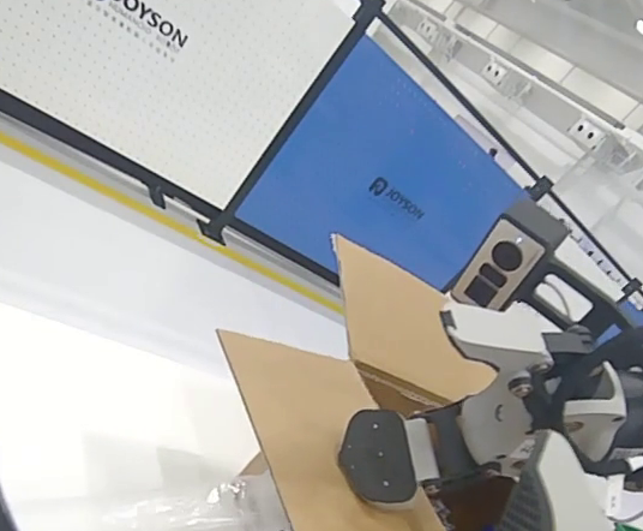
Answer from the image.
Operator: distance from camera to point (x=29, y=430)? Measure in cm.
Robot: 37.6 centimetres
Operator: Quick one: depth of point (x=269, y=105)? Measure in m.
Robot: 2.586 metres
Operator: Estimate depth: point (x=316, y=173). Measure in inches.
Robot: 112.0 inches
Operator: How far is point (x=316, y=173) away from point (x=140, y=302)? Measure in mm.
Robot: 1207 millimetres
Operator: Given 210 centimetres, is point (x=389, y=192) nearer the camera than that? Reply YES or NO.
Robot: NO
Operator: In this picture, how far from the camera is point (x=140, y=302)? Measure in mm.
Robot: 1925 millimetres
